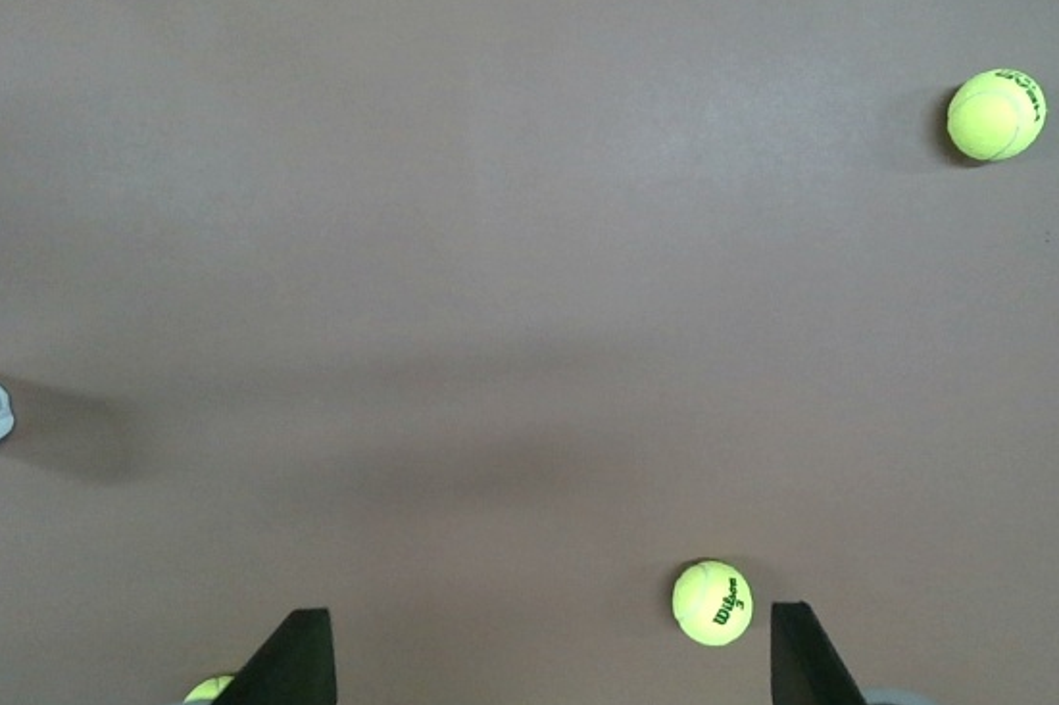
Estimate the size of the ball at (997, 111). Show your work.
Actual span ≈ 6.5 cm
Endpoints: (997, 70), (997, 160)
Span in the image = 160 − 70 = 90 px
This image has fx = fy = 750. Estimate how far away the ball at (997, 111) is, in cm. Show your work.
Depth = focal length × actual span / span in the image = 750 × 6.5 / 90 = 54.2 cm
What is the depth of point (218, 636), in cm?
69.9
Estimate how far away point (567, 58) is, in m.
0.600
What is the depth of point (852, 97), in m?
0.598
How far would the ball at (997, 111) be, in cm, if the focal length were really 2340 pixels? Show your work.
Depth = focal length × actual span / span in the image = 2340 × 6.5 / 90 = 169.0 cm
